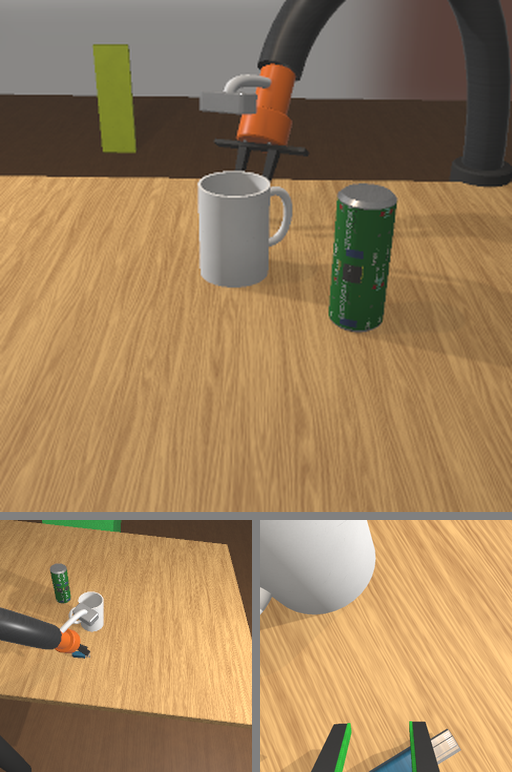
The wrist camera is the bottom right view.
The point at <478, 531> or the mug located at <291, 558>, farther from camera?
The point at <478, 531> sits farther back.
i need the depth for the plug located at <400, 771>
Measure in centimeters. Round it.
12 centimeters, roughly.
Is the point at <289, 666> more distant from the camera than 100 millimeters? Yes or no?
yes
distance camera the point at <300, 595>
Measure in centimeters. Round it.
13 centimeters, roughly.
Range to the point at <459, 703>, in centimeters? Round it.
14 centimeters, roughly.
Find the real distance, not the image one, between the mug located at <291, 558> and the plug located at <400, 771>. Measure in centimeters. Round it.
About 11 centimeters.
